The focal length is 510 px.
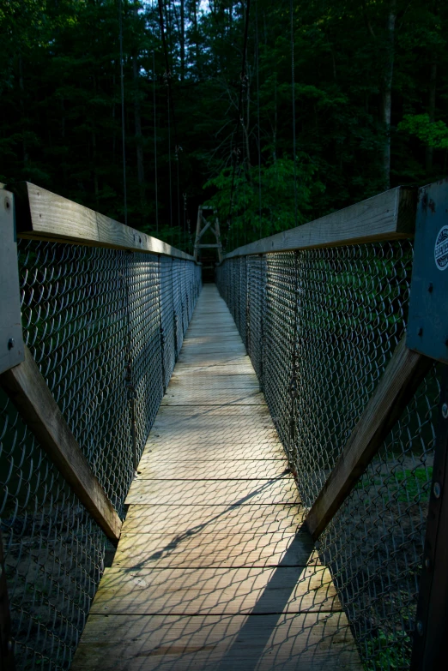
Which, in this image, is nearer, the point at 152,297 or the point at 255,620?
the point at 255,620

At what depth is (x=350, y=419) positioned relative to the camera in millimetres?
1684

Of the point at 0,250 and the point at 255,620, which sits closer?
the point at 0,250

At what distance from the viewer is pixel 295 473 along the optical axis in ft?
7.76

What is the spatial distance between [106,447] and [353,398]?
1014 mm

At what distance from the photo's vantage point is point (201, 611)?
1496mm

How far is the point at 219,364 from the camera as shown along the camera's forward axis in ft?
16.2

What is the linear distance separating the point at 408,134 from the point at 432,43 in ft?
7.84

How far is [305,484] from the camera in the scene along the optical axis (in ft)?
7.09

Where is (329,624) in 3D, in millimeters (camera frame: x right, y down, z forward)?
(298, 821, 1444)

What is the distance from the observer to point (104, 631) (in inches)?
55.7

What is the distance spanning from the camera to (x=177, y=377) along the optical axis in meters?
4.47

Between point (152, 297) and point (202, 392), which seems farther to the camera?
point (202, 392)

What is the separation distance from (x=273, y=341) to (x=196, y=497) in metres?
1.22

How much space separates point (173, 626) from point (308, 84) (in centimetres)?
1774

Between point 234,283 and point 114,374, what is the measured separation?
5871mm

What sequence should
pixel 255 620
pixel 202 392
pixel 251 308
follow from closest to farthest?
pixel 255 620 → pixel 202 392 → pixel 251 308

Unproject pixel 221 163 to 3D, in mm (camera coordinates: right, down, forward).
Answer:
(-71, -5693, 16797)

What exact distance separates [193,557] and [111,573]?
0.92 feet

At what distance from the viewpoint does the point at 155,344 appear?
133 inches

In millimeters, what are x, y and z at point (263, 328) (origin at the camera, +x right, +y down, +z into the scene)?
(290, -50, 3693)

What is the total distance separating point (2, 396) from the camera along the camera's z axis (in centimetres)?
988

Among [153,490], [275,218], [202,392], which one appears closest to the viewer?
[153,490]
